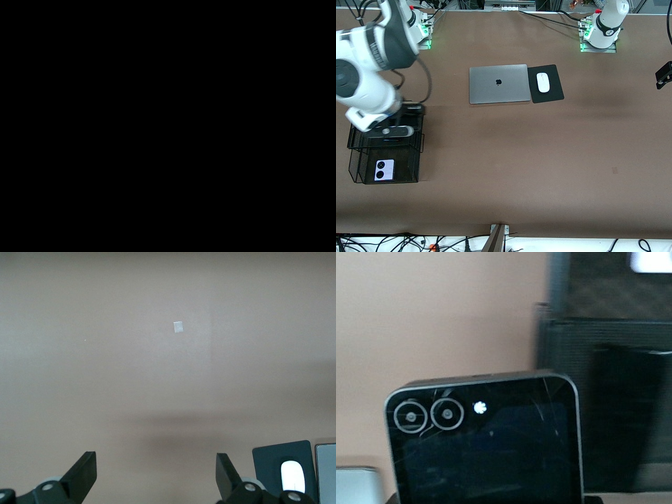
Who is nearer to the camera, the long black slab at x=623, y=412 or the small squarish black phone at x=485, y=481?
Out of the long black slab at x=623, y=412 and the small squarish black phone at x=485, y=481, closest to the camera is the small squarish black phone.

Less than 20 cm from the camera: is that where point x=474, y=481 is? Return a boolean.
true

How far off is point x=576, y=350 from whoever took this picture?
From the viewpoint of this photo, point x=576, y=350 is 33.0 cm away.

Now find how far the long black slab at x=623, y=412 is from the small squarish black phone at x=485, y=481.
The actual distance between the small squarish black phone at x=485, y=481 and the long black slab at x=623, y=412 is close to 24.3 cm.

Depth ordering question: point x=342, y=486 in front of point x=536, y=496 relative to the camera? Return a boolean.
false

